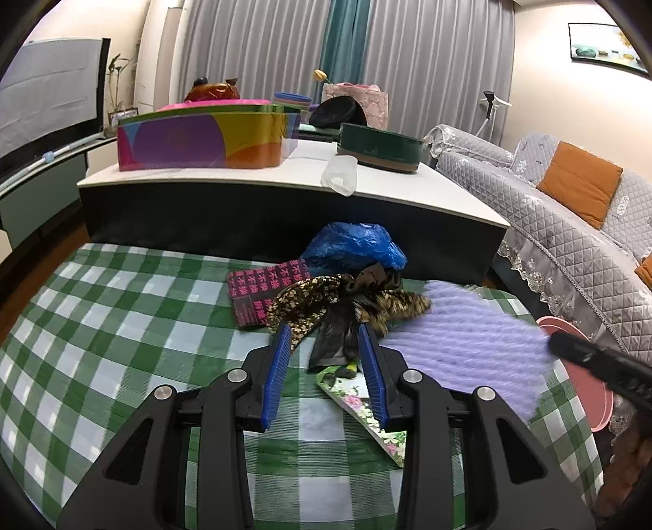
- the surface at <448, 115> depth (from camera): 1709 millimetres
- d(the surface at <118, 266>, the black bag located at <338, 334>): 280 millimetres
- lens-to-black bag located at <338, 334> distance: 175 millimetres
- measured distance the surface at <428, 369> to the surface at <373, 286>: 76 millimetres
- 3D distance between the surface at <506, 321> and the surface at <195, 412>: 207 millimetres
